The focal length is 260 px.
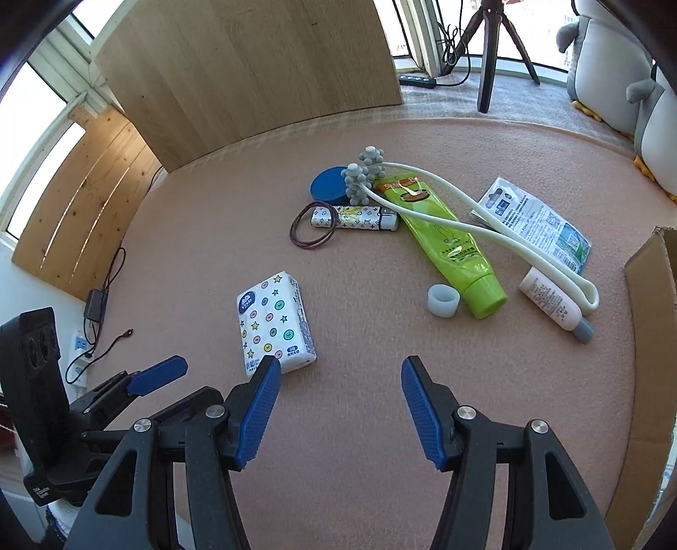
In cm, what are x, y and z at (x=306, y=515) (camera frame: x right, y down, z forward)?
(-2.7, 17.6, 15.0)

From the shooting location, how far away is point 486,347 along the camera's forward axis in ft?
0.520

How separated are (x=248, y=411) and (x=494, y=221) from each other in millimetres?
194

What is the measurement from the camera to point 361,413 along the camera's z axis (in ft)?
0.565

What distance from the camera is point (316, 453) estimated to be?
17.0 cm

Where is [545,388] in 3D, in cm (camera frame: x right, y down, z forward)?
(14.3, 6.6, 13.1)

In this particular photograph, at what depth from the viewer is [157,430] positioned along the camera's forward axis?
2.40 inches

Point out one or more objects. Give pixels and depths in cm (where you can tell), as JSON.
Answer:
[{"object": "power strip", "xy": [81, 343]}, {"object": "cardboard box", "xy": [654, 339]}, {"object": "printed sachet", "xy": [535, 220], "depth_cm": 16.6}, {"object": "green tube", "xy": [449, 241], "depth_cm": 18.1}, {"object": "patterned tube", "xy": [356, 218], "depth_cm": 22.3}, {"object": "white neck massager", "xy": [478, 233], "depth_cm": 16.6}]

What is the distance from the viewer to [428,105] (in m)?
0.273

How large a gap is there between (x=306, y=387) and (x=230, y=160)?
15.29 inches

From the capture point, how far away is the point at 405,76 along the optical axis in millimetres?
308

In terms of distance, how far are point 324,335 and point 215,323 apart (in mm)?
127

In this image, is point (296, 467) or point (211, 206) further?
point (211, 206)

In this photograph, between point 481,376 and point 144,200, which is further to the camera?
point 144,200

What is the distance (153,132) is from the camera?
381mm

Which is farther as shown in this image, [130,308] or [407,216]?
[130,308]

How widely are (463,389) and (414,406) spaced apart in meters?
0.087

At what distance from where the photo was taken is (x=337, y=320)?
8.07 inches
